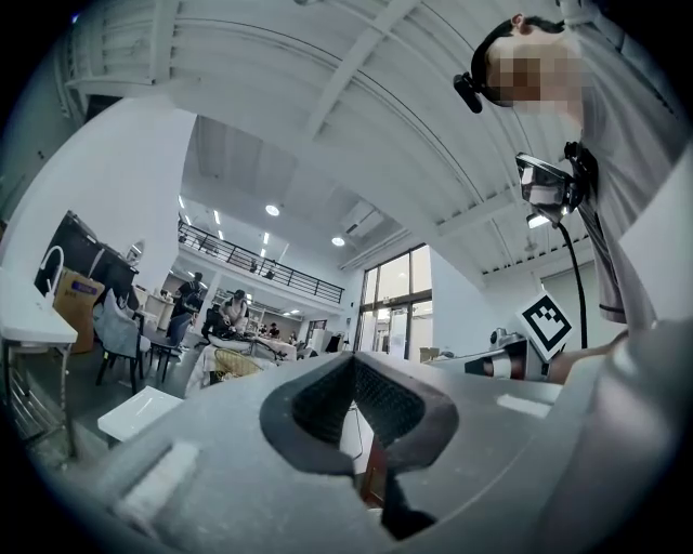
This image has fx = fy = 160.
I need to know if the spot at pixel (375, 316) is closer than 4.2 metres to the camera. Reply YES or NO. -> NO
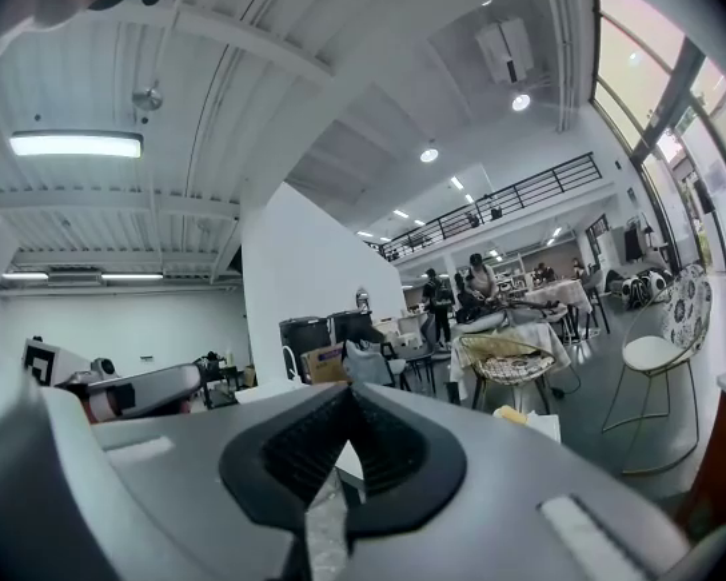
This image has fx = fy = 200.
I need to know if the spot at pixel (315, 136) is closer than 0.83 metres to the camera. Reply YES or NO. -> NO
